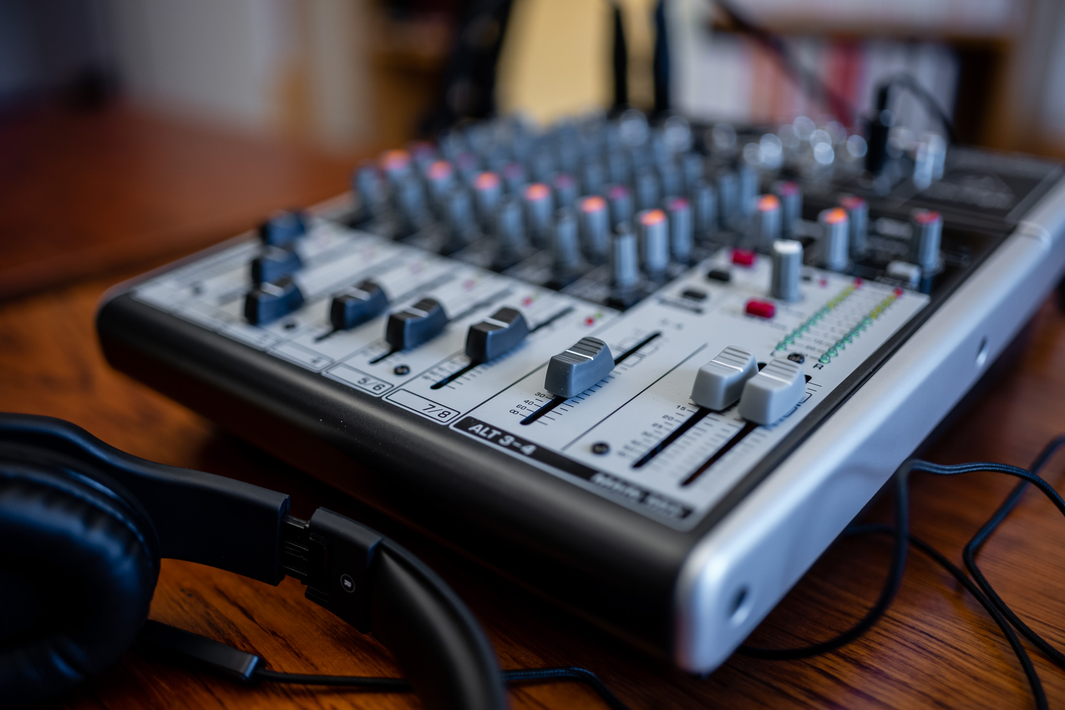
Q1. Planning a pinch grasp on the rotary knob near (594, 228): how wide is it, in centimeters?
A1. 0.9 centimeters

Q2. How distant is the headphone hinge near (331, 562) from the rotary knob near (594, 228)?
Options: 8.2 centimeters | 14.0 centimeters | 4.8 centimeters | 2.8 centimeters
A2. 14.0 centimeters

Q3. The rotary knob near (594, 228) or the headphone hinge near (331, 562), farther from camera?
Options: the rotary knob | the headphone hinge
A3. the rotary knob

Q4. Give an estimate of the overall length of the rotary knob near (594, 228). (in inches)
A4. 0.8 inches

